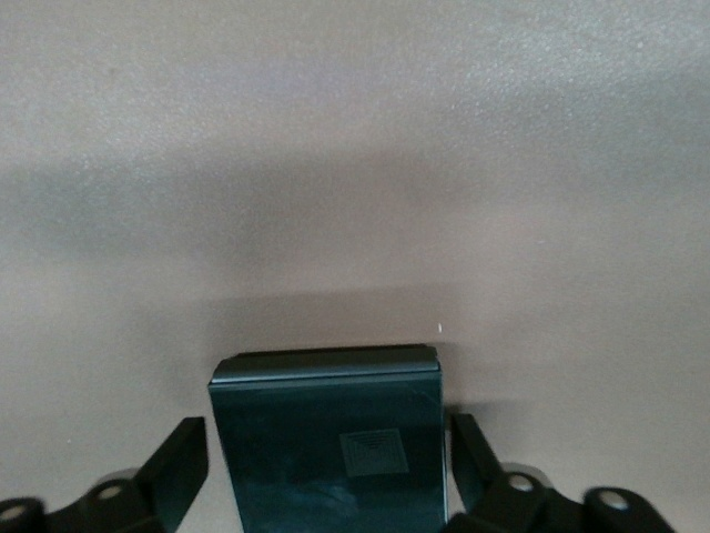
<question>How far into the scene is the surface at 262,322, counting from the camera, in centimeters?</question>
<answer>Roughly 14.2 centimeters.</answer>
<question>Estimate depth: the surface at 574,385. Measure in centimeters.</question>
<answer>That's 14.2 centimeters.</answer>
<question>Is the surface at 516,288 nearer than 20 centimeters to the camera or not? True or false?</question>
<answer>true</answer>
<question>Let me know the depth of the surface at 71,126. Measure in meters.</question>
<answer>Approximately 0.126 meters.</answer>
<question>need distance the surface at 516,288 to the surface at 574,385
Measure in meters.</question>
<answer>Just about 0.041 meters.</answer>
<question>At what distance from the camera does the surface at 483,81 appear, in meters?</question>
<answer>Estimated at 0.117 meters.</answer>
